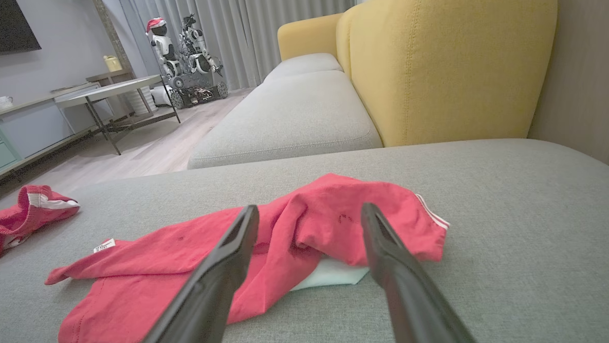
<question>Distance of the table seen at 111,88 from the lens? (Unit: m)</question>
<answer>About 1.95 m</answer>
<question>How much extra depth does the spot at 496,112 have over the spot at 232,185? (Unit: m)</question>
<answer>About 0.11 m</answer>
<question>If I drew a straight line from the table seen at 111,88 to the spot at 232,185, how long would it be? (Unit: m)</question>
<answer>About 2.14 m</answer>
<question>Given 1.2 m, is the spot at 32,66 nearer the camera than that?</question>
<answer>Nope</answer>
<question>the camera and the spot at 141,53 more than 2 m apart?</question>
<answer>Yep</answer>
